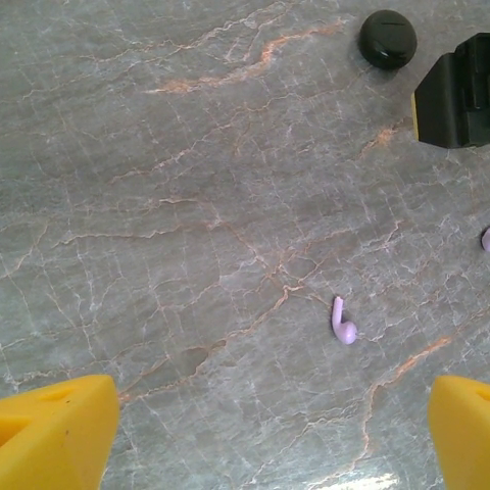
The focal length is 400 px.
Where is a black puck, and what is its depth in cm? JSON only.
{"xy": [388, 36], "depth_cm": 32.1}
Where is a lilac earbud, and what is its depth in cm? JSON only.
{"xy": [345, 331], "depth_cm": 27.5}
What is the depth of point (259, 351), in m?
0.266
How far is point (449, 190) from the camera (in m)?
0.334
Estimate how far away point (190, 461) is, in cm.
24.3
